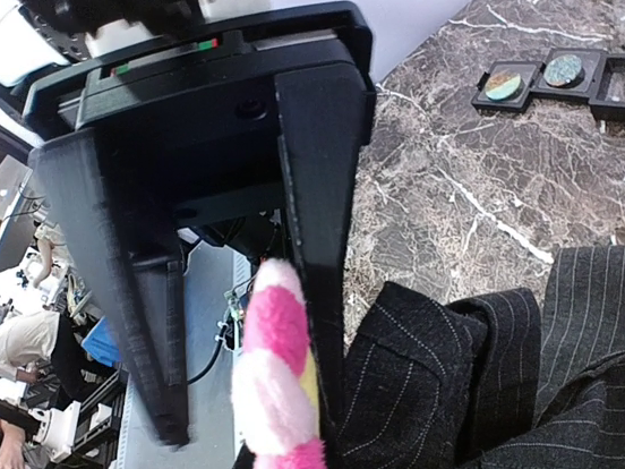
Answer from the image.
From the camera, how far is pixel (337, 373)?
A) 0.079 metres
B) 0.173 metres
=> A
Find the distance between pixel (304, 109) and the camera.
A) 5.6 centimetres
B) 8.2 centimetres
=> B
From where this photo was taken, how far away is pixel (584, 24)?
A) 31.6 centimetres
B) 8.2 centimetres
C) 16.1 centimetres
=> A
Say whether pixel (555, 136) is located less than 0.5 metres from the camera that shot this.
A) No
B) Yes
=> B
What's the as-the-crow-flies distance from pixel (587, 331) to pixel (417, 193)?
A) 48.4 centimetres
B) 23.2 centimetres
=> B
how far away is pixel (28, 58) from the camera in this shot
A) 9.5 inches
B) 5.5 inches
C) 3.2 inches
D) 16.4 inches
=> A
